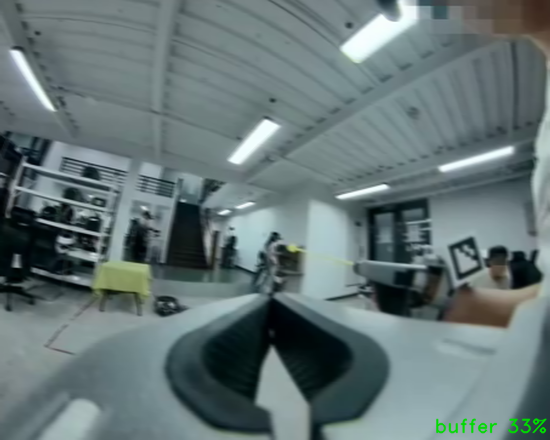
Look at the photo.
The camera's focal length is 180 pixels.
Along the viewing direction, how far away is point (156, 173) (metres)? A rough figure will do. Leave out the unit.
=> 4.4
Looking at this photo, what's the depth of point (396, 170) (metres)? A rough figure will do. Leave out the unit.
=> 3.7
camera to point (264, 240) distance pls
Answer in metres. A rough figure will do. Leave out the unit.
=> 4.7
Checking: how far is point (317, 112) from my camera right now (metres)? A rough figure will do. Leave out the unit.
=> 2.4
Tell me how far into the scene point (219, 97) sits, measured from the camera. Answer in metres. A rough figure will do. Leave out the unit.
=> 2.2
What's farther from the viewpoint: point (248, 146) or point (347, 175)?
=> point (347, 175)
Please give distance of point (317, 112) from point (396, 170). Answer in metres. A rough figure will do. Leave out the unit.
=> 2.5
